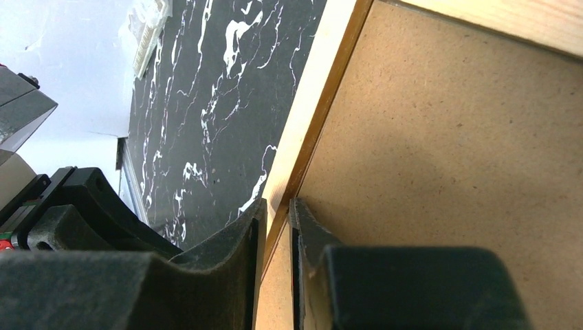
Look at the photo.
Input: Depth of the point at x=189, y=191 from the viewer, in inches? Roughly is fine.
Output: Around 12 in.
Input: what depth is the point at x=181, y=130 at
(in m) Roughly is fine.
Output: Its depth is about 0.31 m.
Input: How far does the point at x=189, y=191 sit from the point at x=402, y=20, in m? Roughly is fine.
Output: I'd say 0.27 m.
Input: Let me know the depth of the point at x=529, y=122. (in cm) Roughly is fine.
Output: Close to 8 cm.
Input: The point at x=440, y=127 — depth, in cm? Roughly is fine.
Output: Maybe 9 cm.
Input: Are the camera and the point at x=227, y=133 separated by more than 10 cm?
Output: Yes
